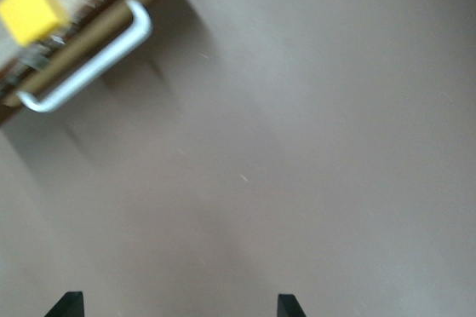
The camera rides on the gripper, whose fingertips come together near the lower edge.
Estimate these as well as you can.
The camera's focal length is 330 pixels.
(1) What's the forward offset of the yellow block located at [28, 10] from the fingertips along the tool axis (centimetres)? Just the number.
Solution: 19.7
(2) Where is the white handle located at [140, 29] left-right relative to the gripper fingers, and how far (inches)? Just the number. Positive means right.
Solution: -2.1
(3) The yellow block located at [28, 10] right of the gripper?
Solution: no
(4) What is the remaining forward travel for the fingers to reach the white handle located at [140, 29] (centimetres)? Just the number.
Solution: 19.2
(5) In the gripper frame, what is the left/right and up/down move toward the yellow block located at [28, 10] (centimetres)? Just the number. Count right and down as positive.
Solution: (-16.8, -21.4)
